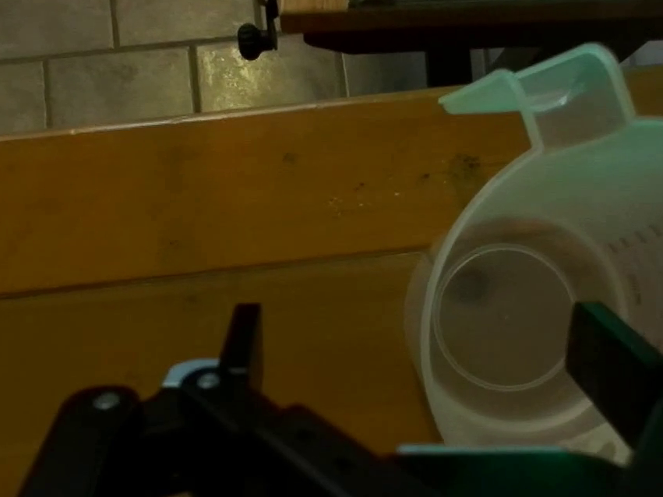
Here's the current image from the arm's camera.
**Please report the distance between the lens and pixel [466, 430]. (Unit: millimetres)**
273 millimetres

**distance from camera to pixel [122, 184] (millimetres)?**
301 millimetres

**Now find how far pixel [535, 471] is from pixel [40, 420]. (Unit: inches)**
10.8 inches

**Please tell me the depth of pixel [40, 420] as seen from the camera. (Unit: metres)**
0.289 metres

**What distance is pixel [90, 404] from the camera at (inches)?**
4.1 inches

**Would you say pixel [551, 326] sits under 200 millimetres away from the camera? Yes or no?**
no

